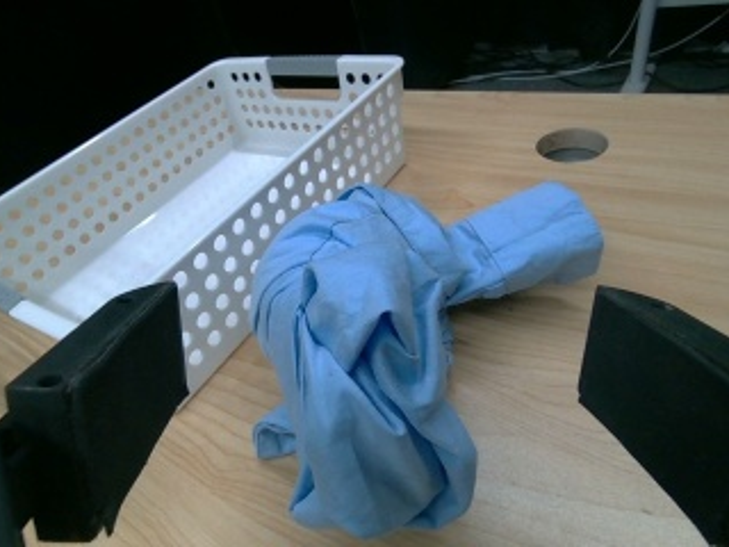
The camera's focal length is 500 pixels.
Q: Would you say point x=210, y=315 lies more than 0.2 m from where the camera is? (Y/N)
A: Y
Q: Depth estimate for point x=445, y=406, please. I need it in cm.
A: Somewhere near 15.2 cm.
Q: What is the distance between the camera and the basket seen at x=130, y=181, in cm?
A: That's 41.2 cm.
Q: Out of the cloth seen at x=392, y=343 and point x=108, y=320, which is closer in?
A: Point x=108, y=320, I think.
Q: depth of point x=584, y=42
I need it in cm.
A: That's 182.7 cm.
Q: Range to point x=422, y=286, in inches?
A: Maybe 6.4 in.
